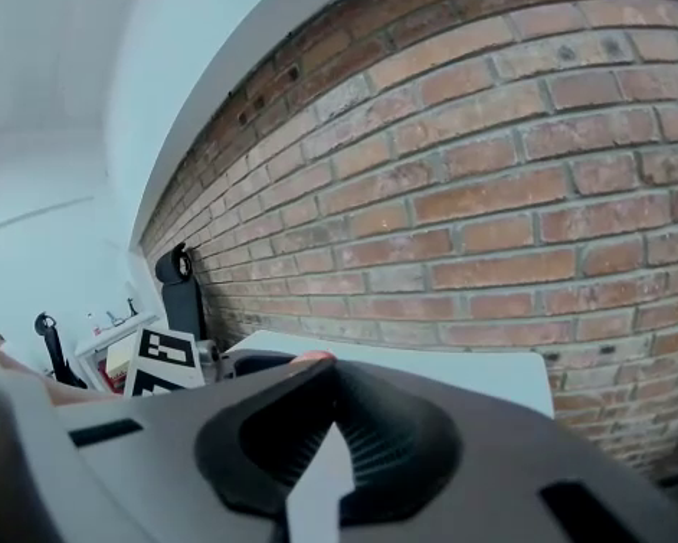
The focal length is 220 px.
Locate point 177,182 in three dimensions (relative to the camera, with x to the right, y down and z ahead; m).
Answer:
(-0.705, -0.377, 0.779)

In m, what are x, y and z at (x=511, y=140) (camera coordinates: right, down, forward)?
(0.231, -0.173, 0.213)

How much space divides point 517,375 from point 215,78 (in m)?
0.785

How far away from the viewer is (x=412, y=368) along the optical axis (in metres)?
0.381

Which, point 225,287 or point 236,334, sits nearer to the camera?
point 225,287

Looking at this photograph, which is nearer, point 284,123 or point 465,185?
point 465,185

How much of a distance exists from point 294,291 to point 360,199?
31.0cm

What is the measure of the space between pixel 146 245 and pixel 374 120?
7.151ft

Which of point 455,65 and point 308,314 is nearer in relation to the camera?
point 455,65

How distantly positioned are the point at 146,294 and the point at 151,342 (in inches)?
99.52

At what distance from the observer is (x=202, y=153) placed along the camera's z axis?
0.604 metres

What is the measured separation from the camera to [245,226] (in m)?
0.595

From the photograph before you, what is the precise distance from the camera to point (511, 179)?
0.764ft

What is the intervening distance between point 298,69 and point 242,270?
580mm

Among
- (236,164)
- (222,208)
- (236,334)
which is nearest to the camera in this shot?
(236,164)

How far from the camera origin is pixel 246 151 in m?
0.488

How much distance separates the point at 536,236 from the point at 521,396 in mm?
229

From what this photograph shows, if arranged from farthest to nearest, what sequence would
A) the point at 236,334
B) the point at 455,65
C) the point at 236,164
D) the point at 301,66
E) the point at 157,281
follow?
the point at 157,281 → the point at 236,334 → the point at 236,164 → the point at 301,66 → the point at 455,65

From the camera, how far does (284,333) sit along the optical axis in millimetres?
672

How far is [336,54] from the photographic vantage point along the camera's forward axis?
283 millimetres

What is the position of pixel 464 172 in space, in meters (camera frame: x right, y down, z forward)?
(0.180, -0.141, 0.266)

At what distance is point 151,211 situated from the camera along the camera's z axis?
99.2cm

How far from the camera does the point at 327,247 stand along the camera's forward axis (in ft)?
1.496
